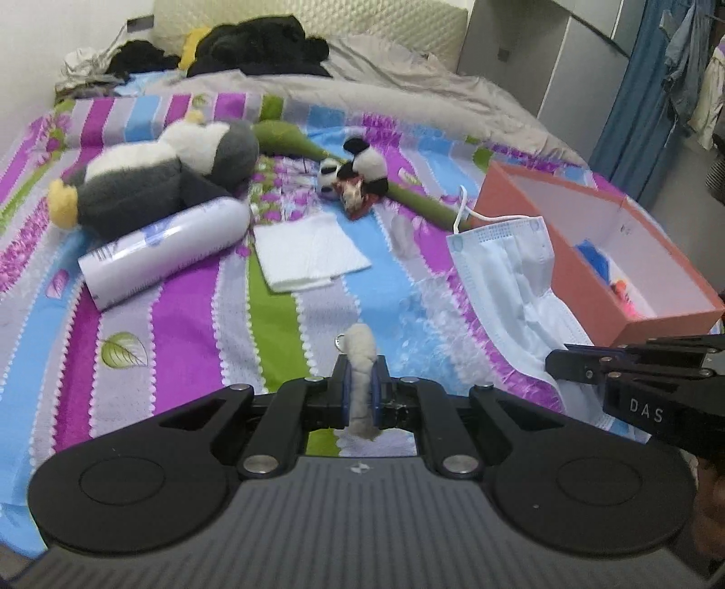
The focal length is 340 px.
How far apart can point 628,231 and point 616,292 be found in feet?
0.508

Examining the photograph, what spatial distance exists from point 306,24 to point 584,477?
6.865 ft

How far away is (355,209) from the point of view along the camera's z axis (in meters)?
0.481

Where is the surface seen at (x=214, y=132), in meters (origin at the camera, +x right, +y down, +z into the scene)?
(-0.205, -0.212, 0.406)

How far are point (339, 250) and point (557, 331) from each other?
0.893ft

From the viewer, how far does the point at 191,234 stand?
34.2 cm

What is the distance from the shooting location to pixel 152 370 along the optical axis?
0.252 m

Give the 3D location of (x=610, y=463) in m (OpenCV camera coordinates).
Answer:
(0.051, 0.036, 0.048)

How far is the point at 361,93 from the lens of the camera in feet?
2.325

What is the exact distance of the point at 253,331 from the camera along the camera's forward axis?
11.82 inches

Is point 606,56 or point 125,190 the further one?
point 606,56

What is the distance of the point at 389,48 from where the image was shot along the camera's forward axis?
102.6 centimetres

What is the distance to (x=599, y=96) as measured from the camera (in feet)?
5.452

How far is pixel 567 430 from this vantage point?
0.062 metres

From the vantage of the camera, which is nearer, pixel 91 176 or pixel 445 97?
pixel 91 176

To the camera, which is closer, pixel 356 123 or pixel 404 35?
pixel 356 123

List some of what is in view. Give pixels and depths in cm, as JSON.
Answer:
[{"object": "small panda", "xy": [358, 175], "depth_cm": 49.2}, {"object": "folded white cloth", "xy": [308, 252], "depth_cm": 40.2}, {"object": "cream furry keychain", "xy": [361, 363], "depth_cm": 14.1}, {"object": "penguin plush", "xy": [159, 181], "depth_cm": 34.5}, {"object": "striped bedspread", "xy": [190, 326], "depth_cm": 28.8}, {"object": "white bottle", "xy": [168, 249], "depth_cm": 32.2}]

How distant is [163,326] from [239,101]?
21.19 inches
